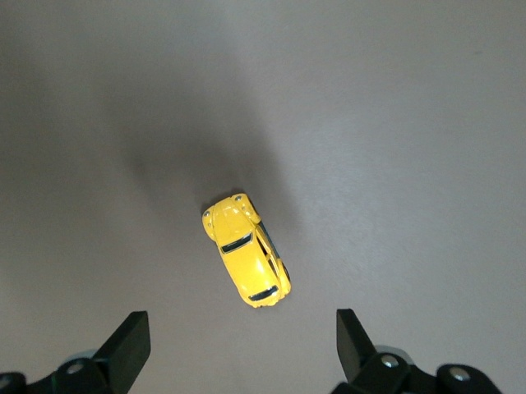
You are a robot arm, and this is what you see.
The Euclidean distance from the gripper fingertips to the car at <246, 250> is 9.8 cm.
